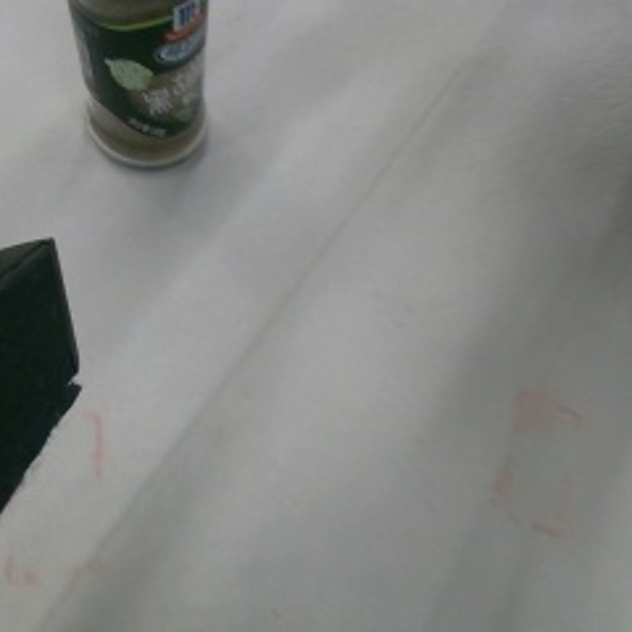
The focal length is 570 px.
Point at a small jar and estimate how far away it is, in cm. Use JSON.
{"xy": [140, 35], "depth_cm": 14.6}
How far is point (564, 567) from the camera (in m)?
0.18
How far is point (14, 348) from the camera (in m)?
0.07
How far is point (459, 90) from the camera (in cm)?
24.7
